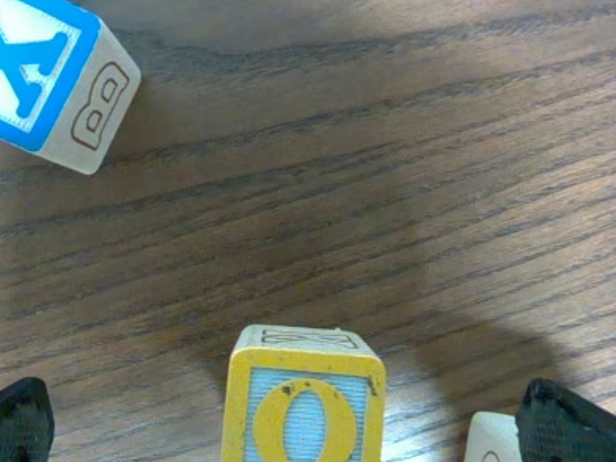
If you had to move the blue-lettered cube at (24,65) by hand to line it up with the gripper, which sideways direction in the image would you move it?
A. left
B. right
B
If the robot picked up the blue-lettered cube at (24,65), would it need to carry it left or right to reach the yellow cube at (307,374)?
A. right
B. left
A
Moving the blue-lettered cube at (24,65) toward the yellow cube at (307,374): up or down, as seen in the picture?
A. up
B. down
B
